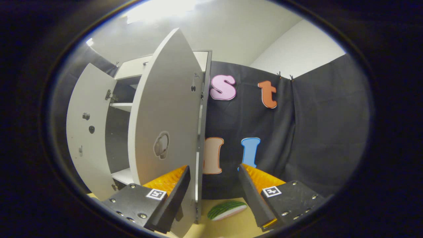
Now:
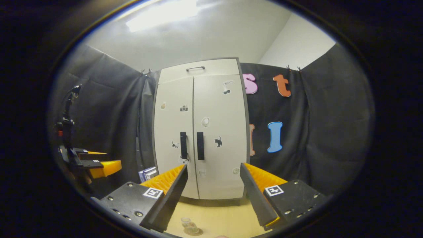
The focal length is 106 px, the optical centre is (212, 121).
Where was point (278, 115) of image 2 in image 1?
[257, 130]
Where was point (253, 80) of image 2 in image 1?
[232, 83]
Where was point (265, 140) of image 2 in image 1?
[235, 158]
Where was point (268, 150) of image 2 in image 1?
[238, 169]
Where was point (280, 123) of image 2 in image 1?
[257, 139]
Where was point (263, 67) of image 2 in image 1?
[248, 70]
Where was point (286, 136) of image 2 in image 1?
[262, 155]
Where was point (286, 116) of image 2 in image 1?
[266, 132]
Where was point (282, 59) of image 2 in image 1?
[275, 65]
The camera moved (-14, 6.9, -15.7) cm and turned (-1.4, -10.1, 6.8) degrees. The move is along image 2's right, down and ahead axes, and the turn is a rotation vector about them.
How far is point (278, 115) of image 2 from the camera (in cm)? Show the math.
Match in image 1: (257, 130)
Lens distortion: too large to triangulate
Depth by eye ≈ 81.8 cm
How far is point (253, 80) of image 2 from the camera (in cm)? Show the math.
Match in image 1: (232, 83)
Lens distortion: too large to triangulate
Depth by eye ≈ 85.3 cm
